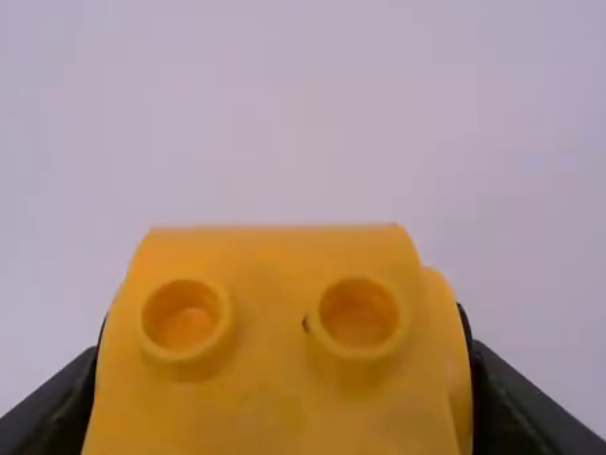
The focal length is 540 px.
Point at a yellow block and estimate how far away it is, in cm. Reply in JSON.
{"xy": [282, 363], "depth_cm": 6.7}
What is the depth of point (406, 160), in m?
0.261
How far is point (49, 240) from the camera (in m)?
0.224
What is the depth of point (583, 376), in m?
0.226
